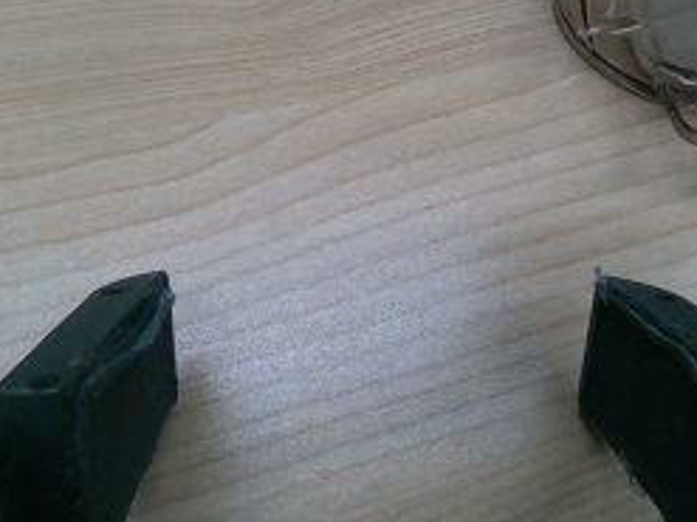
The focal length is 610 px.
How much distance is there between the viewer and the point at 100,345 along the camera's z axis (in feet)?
0.231

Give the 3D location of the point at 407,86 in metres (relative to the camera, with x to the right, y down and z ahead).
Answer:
(0.013, -0.040, 0.143)

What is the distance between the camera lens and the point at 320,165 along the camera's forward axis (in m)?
0.130

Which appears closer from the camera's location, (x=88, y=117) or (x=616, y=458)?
(x=616, y=458)

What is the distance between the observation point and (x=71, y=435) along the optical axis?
0.062 metres

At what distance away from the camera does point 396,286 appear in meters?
0.116

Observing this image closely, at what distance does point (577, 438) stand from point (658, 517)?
16mm

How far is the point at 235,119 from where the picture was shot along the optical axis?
5.35 inches

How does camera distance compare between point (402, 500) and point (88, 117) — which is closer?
point (402, 500)

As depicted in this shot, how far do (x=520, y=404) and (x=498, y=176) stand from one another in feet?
0.162

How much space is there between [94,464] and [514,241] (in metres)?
0.088

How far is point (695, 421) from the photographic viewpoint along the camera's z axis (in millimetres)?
70

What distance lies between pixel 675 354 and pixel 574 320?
42mm

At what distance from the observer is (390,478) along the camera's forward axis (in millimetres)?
98

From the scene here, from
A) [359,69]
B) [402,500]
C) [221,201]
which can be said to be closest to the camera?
[402,500]

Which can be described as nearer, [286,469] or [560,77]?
[286,469]

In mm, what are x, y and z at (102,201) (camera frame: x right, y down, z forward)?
(-50, -12, 123)

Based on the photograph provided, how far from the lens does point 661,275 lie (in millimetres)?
121

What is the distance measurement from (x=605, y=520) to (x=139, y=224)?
0.322 feet

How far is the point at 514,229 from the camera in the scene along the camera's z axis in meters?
0.124

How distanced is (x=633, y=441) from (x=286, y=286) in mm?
63

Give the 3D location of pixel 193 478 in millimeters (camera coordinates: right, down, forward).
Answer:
(-25, 35, 97)

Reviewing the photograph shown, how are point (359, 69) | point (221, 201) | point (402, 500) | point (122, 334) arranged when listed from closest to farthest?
point (122, 334)
point (402, 500)
point (221, 201)
point (359, 69)
